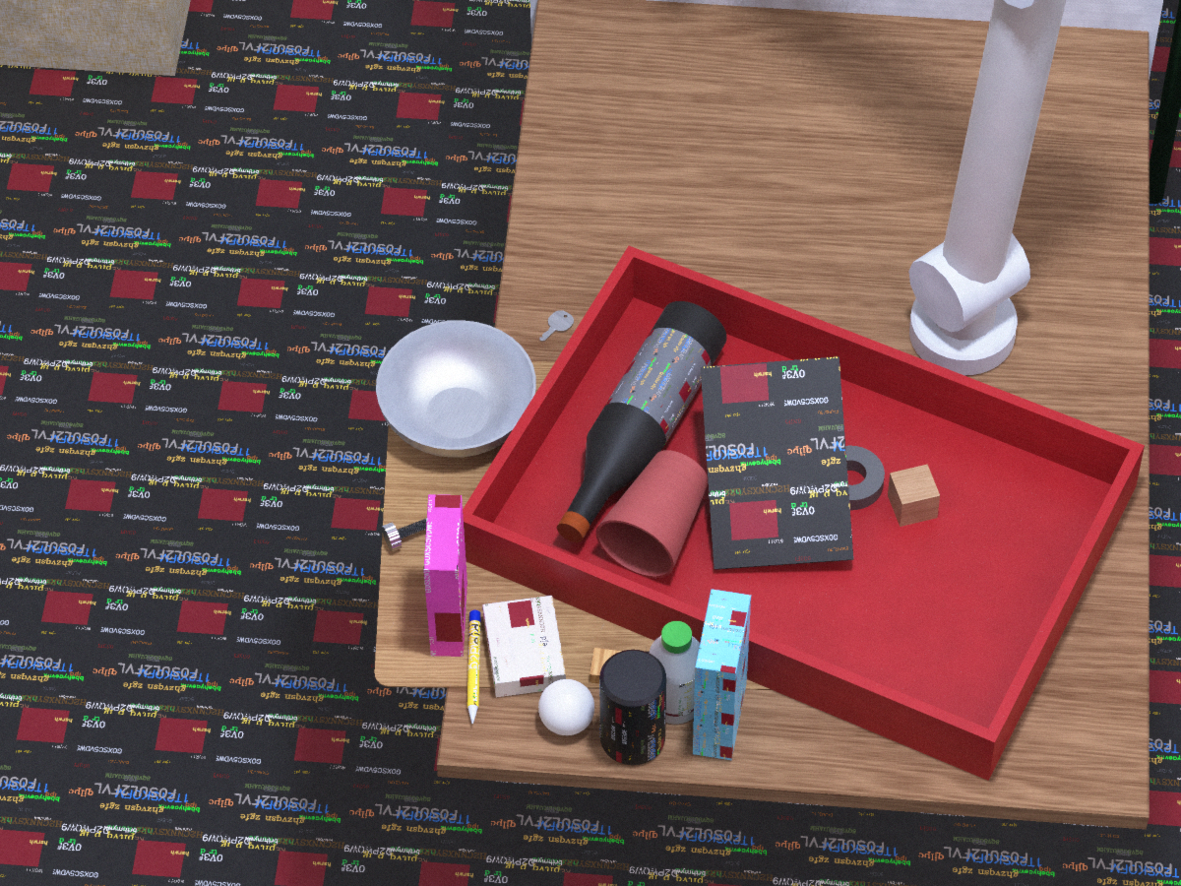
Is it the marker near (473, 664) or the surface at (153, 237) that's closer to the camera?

The marker near (473, 664)

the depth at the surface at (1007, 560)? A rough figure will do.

Roughly 12 feet

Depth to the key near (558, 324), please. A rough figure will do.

Roughly 13 feet

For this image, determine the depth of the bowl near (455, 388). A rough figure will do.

Roughly 13 feet

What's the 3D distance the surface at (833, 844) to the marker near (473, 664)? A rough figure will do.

Roughly 3 feet

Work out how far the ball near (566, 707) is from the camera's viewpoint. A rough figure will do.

Roughly 12 feet

